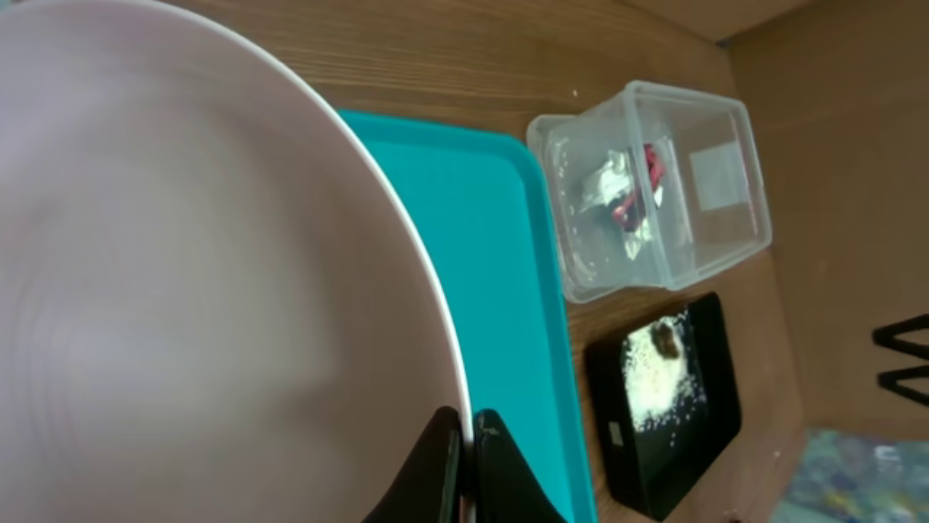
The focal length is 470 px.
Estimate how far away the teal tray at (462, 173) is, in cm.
41.2
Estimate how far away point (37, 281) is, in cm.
12.2
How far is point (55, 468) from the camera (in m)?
0.123
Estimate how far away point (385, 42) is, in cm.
35.9
